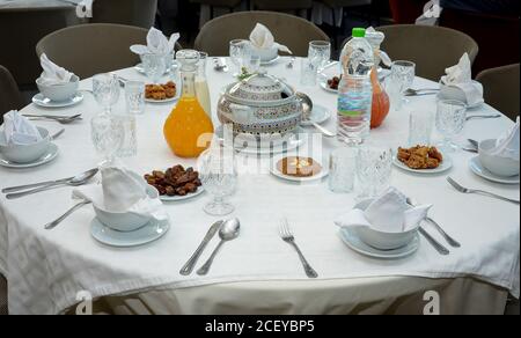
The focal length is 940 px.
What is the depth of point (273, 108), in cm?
229.4
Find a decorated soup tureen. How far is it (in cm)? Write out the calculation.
Position in the image: (261, 107)
Edges: (219, 103), (301, 109)
Apparent span = √((301 - 219)² + (109 - 103)²) = 82 px
True span ≈ 20.3 cm
Distance from the camera = focal length · true span / apparent span = 940 · 20.3 / 82 = 232.7 cm
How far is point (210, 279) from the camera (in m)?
1.839
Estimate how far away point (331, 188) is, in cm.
215.6
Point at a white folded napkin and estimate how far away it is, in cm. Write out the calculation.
Position in the image: (387, 214)
Edges: (335, 221), (430, 208)
Apparent span = √((430 - 335)² + (221 - 208)²) = 96 px
True span ≈ 19.5 cm
Distance from the camera = focal length · true span / apparent span = 940 · 19.5 / 96 = 190.9 cm
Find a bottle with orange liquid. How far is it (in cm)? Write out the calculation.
Position in the image: (188, 114)
Edges: (188, 50), (188, 156)
Apparent span = 156 - 50 = 106 px
True span ≈ 25.8 cm
Distance from the camera = focal length · true span / apparent span = 940 · 25.8 / 106 = 228.8 cm
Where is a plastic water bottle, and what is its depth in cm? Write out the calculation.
Position in the image: (356, 89)
Edges: (351, 144), (359, 28)
Apparent span = √((359 - 351)² + (144 - 28)²) = 116 px
True span ≈ 29.7 cm
Distance from the camera = focal length · true span / apparent span = 940 · 29.7 / 116 = 240.7 cm
